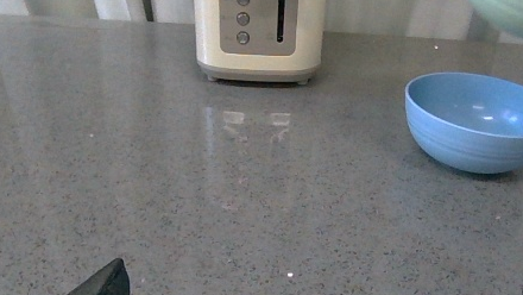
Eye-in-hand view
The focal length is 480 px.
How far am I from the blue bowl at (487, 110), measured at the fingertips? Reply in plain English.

The separation between the fingertips and the blue bowl at (487, 110) measures 424 mm.

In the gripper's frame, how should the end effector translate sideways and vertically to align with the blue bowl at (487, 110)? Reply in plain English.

The in-plane displacement from the gripper axis to the blue bowl at (487, 110) amounts to 199 mm right and 106 mm down.

